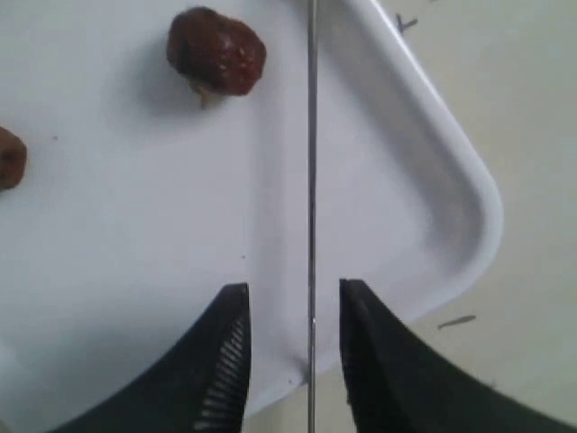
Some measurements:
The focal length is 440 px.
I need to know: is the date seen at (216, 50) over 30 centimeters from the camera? No
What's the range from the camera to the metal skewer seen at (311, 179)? About 14.4 centimeters
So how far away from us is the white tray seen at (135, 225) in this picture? About 15.0 centimeters
